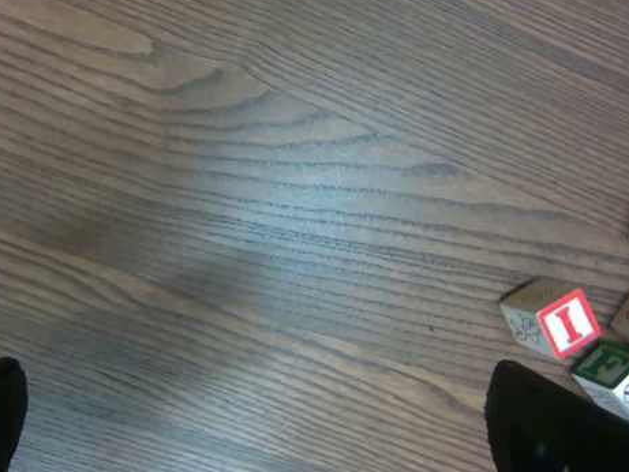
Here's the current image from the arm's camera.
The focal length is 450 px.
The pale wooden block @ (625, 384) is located 0.262 metres from the end effector's fingertips.
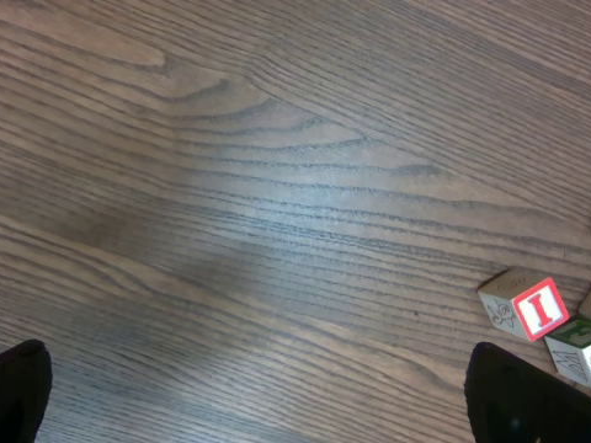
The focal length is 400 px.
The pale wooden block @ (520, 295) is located 0.213 metres from the end effector's fingertips.
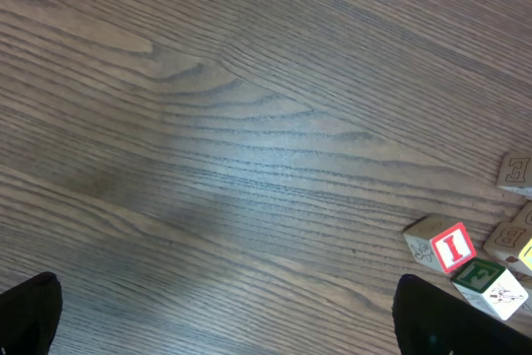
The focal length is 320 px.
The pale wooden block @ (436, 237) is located 0.214 metres from the end effector's fingertips.
